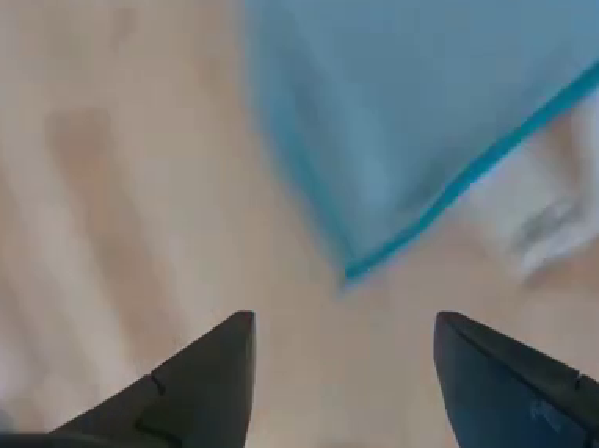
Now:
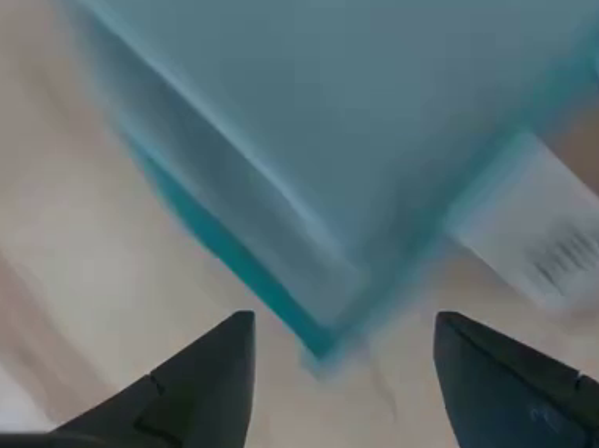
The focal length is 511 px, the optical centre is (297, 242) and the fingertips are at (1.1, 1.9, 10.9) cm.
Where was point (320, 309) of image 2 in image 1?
[359, 243]
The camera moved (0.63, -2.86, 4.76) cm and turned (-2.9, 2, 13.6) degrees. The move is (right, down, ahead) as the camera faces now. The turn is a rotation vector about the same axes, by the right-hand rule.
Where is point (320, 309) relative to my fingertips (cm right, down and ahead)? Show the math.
Match in image 1: (359, 243)
Lens distortion: small
Without the rotation = (359, 243) rotated by (2.9, -2, -13.6) degrees = (337, 205)
Disparity in y = 205 - 309 = -104 px
Pixels from centre = 205 - 242 = -37 px
Depth = (focal length * move down - pixels from centre * move ahead) / disparity = (511 * (-2.86) - (-37) * 4.76) / (-104) = (-1461.46 - (-176.12)) / (-104) = -1285.34 / (-104) = 12.4 cm
Right of the camera = (x - centre x) * depth / focal length = (320 - 297) * 12.4 / 511 = 0.6 cm
Down from the camera = (y - centre y) * depth / focal length = (309 - 242) * 12.4 / 511 = 1.6 cm
From the fingertips = (right, down, depth) - fingertips = (0.6, 1.6, 12.4) - (1.1, 1.9, 10.9) = (-0.5, -0.3, 1.5) cm
Is that point where the fingertips would close? maybe
